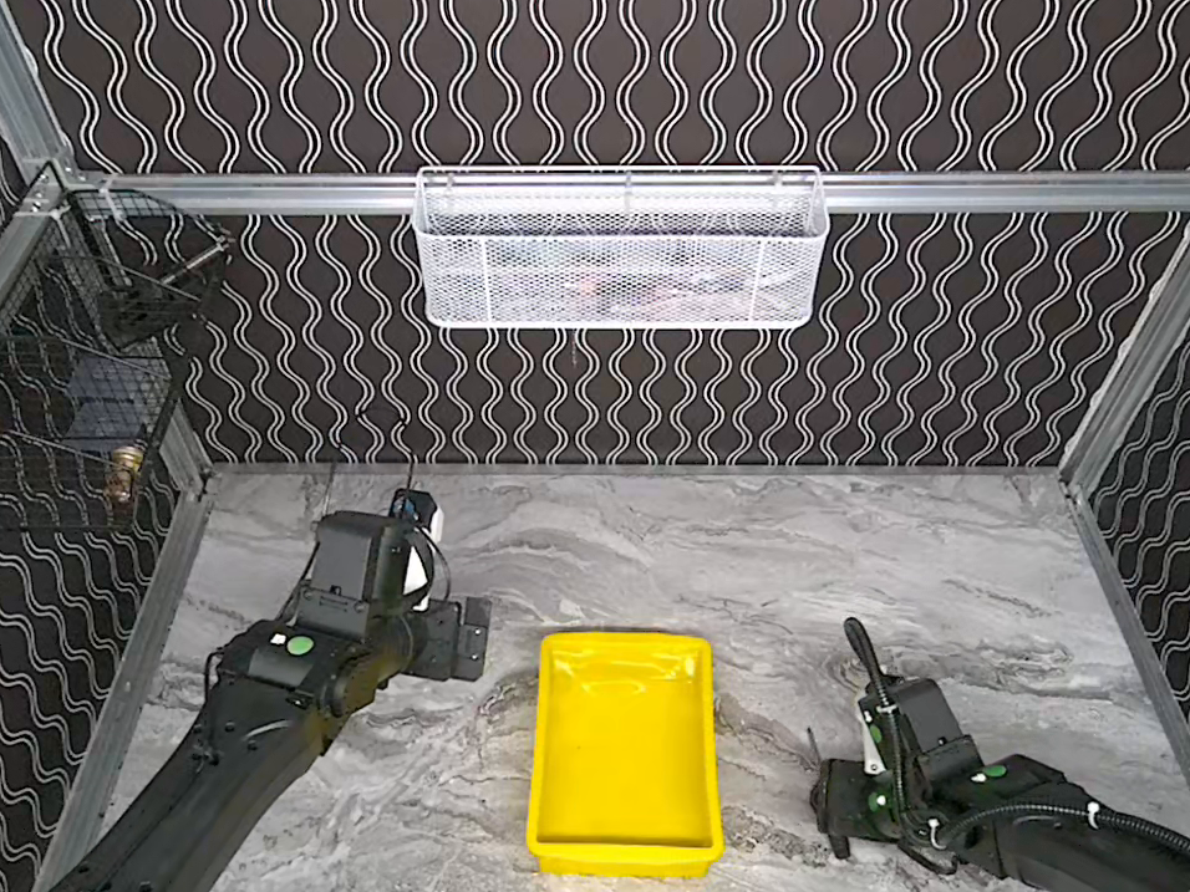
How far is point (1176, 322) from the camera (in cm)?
105.3
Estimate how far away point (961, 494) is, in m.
1.21
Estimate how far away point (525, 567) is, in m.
1.13
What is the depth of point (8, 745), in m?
0.88
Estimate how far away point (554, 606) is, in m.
1.09
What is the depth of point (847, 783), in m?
0.81
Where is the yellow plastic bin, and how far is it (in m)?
(625, 779), 0.957 m
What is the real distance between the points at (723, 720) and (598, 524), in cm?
31.0
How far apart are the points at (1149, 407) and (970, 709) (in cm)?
45.5
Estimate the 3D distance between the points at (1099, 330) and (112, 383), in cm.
109.8
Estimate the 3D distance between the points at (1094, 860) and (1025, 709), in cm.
48.0
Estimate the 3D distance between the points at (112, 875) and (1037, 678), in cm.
93.9
